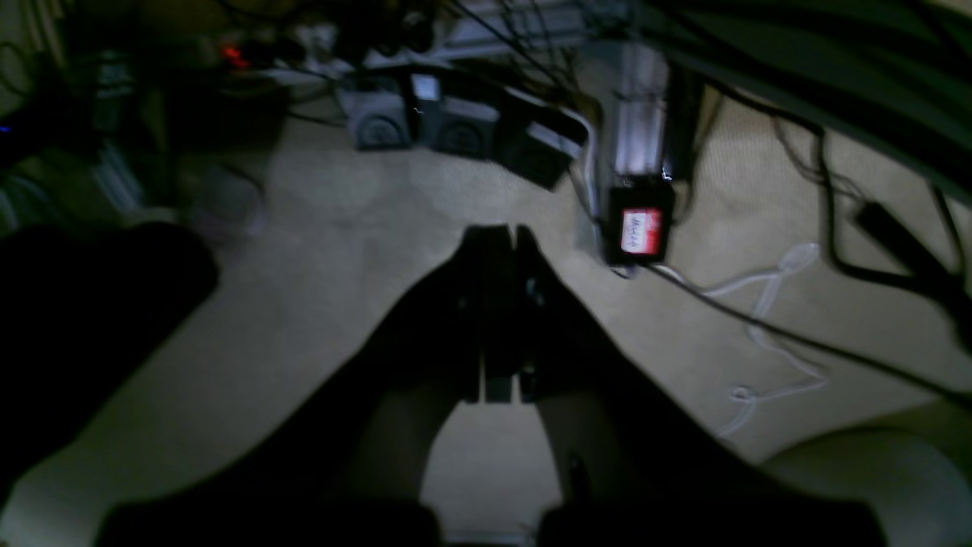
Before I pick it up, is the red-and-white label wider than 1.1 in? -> yes
